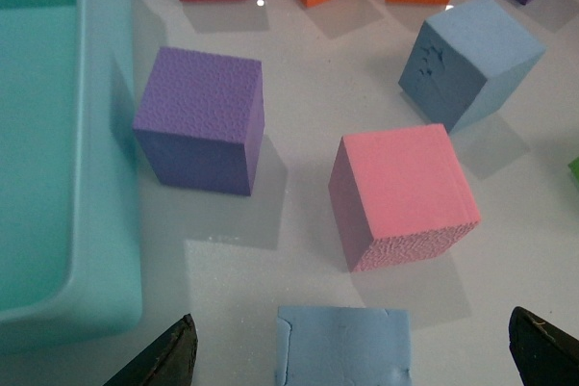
<question>offset fingertips→the mid-table blue block at <342, 372>, gripper frame, all three axes
Reply in plain English.</question>
<answer>About 6 millimeters to the right, 60 millimeters down and 30 millimeters forward.</answer>
